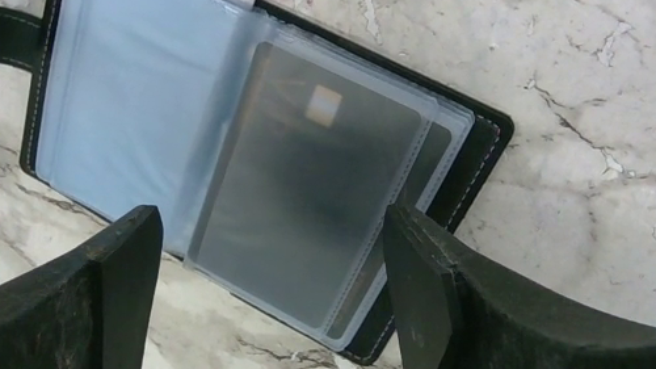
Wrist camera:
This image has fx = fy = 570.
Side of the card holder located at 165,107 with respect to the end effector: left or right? Left.
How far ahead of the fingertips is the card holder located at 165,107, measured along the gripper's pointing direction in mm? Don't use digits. Fifty-one millimetres.
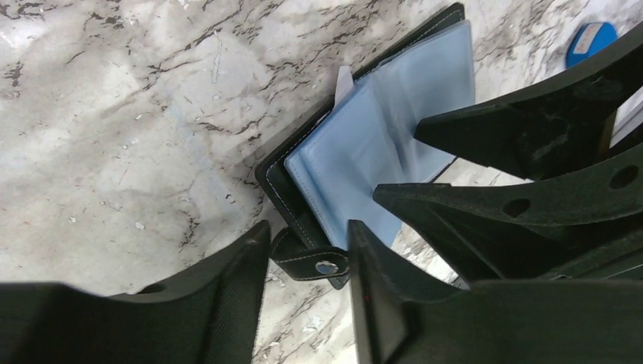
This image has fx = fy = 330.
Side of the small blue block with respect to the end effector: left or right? Right.
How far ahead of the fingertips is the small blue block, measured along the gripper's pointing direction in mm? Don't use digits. One hundred ninety millimetres.
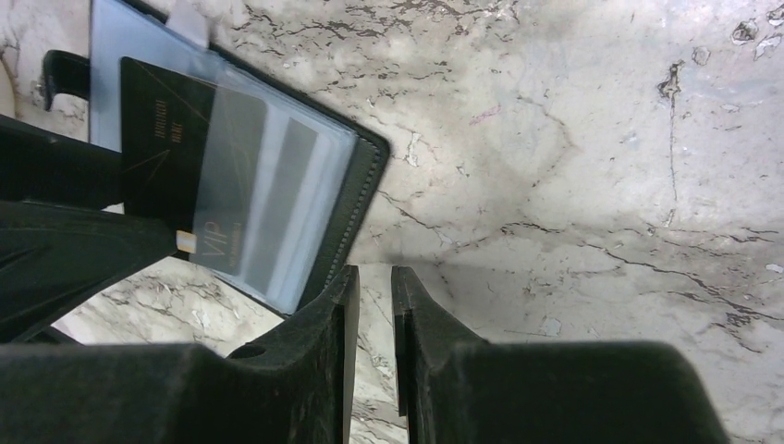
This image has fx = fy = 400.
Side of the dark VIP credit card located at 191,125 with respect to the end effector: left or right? Left.
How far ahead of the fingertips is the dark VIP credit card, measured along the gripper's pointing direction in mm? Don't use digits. Forty-four millimetres.
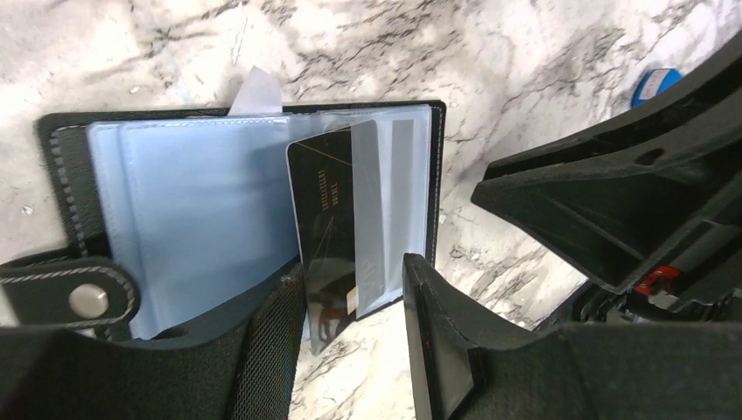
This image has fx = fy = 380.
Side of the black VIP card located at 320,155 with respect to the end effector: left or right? Left.
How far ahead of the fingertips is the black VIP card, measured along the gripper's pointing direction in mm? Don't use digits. Nineteen millimetres.
